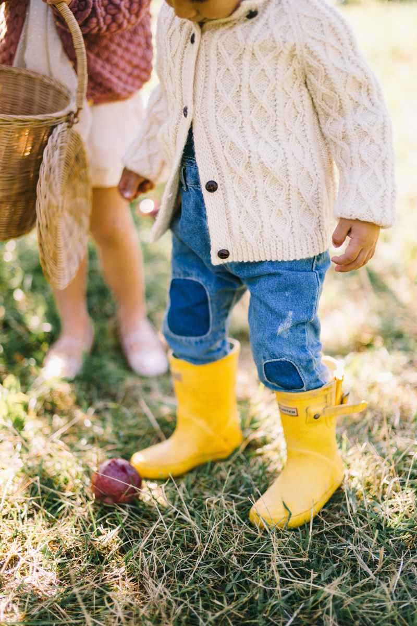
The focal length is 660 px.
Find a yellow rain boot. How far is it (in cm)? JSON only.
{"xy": [307, 454], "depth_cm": 85.7}
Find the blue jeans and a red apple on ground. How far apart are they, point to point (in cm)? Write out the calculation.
Blue jeans: at (227, 286), depth ~ 87.8 cm
Red apple on ground: at (116, 482), depth ~ 86.8 cm
Difference in the image plane ~ 29.5 cm
Depth difference = 87.8 - 86.8 = 1.0 cm
Straight-line distance = sqrt(difference in the image plane**2 + depth difference**2) = sqrt(29.5**2 + 1.0**2) = 29.5 cm
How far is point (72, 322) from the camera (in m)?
1.216
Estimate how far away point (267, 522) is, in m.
0.836
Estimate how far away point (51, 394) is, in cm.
111.7
